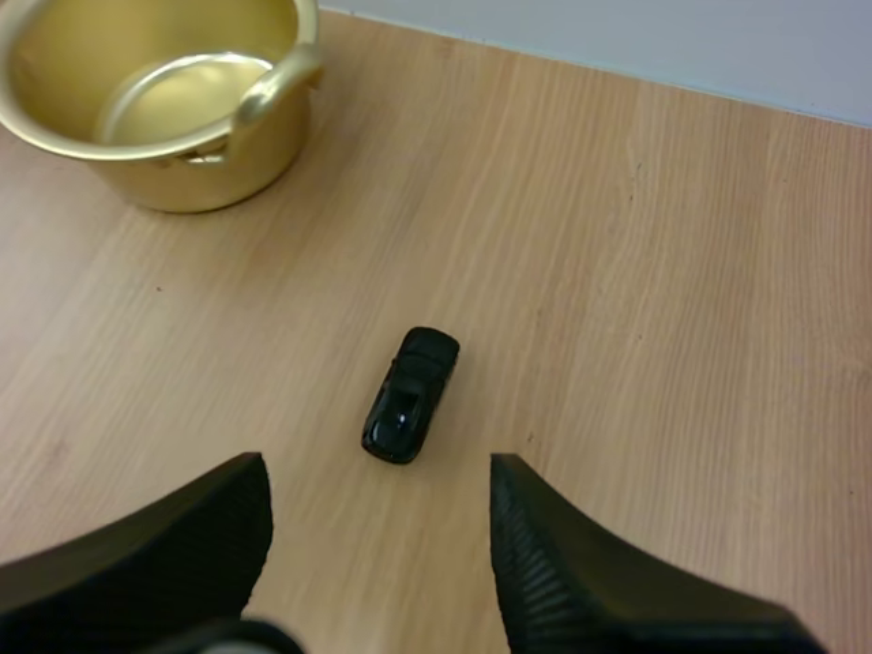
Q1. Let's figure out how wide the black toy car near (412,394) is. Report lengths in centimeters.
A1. ~2.7 cm.

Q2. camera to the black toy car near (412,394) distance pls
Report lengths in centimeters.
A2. ~24.0 cm.

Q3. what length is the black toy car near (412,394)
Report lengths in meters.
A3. ~0.067 m.

